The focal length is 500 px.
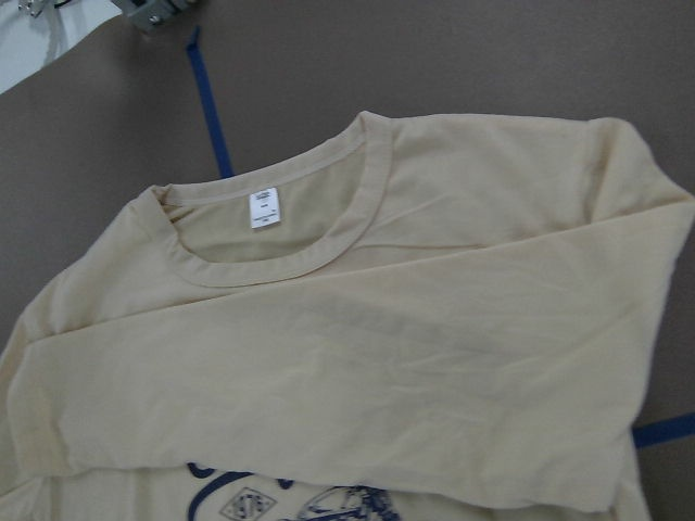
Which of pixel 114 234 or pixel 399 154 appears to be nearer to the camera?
pixel 399 154

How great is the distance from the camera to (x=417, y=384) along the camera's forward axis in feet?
0.945

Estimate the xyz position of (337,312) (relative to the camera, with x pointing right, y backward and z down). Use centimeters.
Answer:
(-0.7, -31.3, 3.3)

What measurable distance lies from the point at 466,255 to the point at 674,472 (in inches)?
5.90

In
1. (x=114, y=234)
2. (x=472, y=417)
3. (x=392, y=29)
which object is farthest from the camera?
(x=114, y=234)

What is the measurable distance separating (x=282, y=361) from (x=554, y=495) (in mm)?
169

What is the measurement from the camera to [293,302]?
324 mm

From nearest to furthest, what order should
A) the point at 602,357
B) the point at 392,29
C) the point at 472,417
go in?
1. the point at 602,357
2. the point at 472,417
3. the point at 392,29

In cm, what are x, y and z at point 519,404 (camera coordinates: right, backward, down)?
(9.0, -26.5, 7.7)

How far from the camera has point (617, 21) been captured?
0.286 m

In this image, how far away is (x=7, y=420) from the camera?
1.286 feet

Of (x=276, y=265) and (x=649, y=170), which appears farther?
(x=276, y=265)

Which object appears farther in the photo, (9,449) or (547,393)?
(9,449)

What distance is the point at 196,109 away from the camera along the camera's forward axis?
1.222 feet

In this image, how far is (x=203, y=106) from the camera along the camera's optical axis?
14.58 inches

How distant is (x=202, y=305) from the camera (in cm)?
34.9

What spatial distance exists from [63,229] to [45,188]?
0.043 m

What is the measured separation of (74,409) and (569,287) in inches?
13.83

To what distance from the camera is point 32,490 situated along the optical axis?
37.4cm

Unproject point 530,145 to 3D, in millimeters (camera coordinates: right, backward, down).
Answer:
(104, -288, -65)

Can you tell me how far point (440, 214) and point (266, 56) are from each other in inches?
6.81

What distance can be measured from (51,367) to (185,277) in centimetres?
13.4

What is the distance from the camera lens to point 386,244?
31.1 cm
